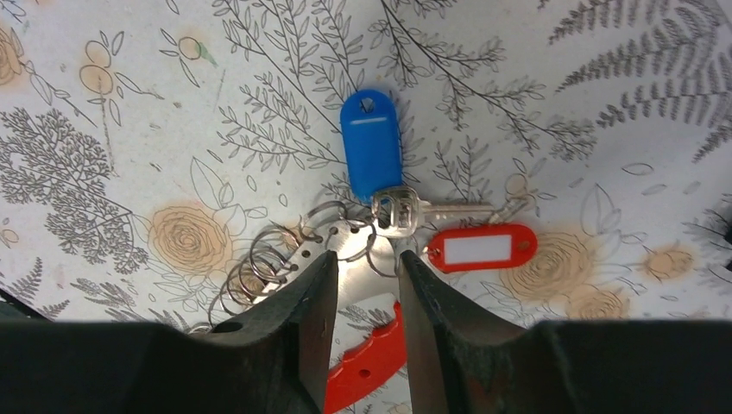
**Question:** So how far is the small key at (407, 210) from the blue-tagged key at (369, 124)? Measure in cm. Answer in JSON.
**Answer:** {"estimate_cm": 4.2}

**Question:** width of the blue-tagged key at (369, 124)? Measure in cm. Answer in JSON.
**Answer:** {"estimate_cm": 2.2}

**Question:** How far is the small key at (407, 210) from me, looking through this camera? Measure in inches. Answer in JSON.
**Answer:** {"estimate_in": 6.5}

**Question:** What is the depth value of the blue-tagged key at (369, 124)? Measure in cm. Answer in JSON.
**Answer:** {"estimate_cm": 14.6}

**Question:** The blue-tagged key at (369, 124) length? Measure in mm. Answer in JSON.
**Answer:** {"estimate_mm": 41}

